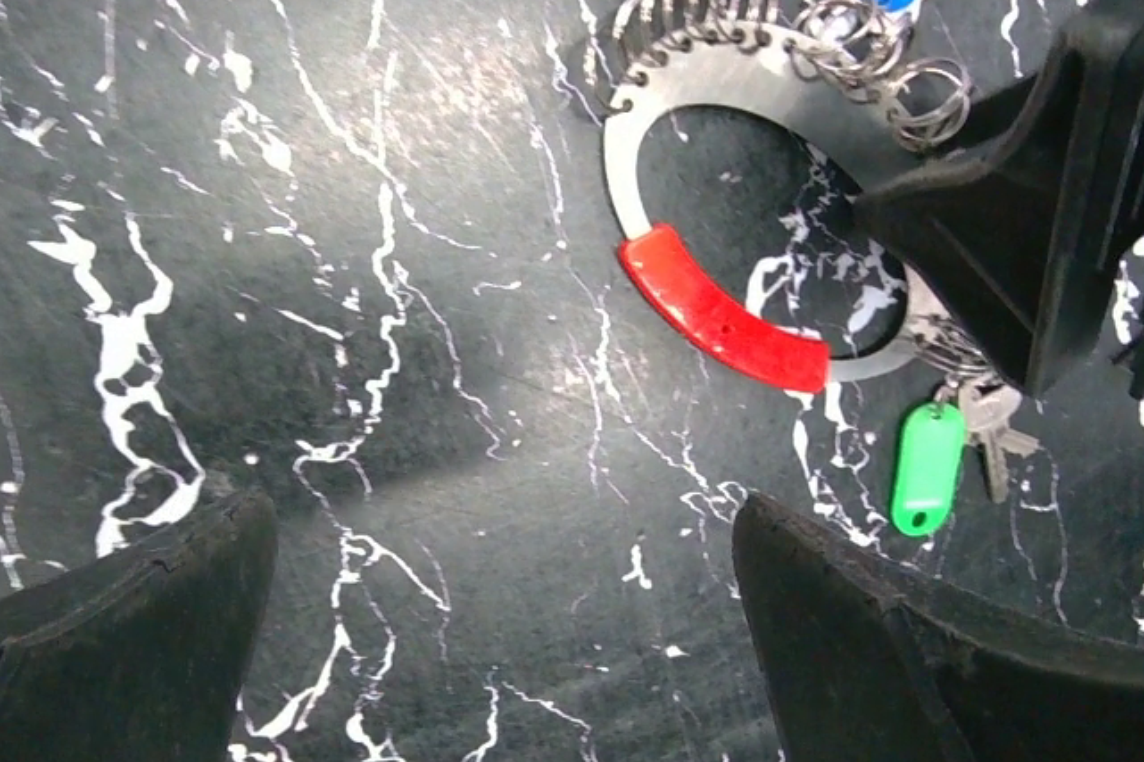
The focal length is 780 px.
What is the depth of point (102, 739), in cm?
8.7
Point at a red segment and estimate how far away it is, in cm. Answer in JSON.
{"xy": [782, 359], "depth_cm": 24.0}
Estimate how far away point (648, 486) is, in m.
0.244
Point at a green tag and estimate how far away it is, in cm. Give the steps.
Position in the image: (930, 457)
Endpoints: (914, 534), (940, 404)
Apparent size = √((940 − 914)² + (534 − 404)²) = 133 px
True size ≈ 4.7 cm
Depth = focal length × true size / apparent size = 780 × 4.7 / 133 = 27.6 cm
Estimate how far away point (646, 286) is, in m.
0.225
